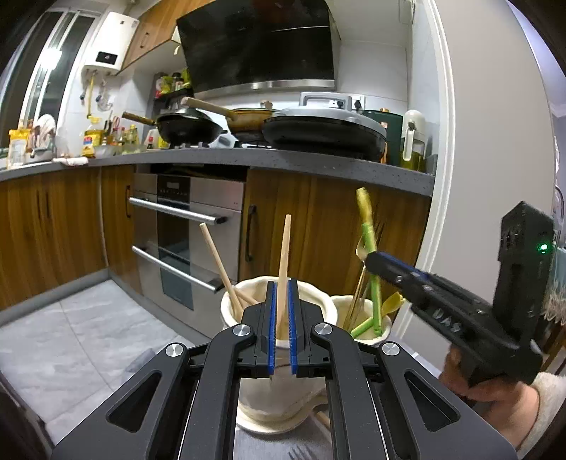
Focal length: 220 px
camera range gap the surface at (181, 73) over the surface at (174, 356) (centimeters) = 104
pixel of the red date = no red date visible
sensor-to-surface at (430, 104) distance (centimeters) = 38
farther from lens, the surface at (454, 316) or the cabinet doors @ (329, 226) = cabinet doors @ (329, 226)
